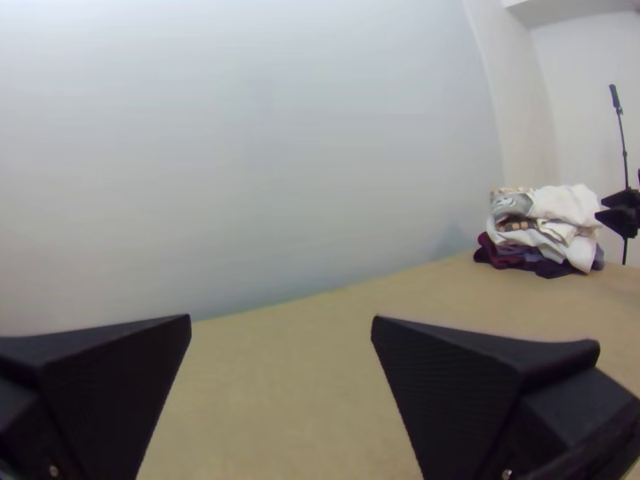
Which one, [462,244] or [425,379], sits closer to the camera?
[425,379]

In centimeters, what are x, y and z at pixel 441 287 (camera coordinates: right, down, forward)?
(24.2, 9.2, 57.0)

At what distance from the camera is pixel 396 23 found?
730mm

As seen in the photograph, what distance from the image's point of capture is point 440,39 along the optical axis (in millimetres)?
833

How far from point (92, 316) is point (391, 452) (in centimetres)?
54.3

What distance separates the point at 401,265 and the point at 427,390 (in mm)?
759

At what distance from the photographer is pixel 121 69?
1.386 ft

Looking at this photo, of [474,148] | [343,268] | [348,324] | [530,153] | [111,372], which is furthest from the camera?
[530,153]

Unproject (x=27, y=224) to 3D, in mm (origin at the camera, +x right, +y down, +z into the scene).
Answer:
(-524, -33, 365)

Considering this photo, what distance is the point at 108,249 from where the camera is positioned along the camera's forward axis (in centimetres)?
45.6

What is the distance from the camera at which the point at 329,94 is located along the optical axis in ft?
2.121

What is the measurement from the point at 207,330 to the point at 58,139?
445 millimetres

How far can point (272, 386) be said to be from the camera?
0.998 ft

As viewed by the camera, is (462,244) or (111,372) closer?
(111,372)

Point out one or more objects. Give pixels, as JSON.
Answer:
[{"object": "t-shirt", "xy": [564, 206]}]

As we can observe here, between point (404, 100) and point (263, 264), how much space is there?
0.575m

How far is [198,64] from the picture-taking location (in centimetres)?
49.7

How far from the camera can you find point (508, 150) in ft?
3.531
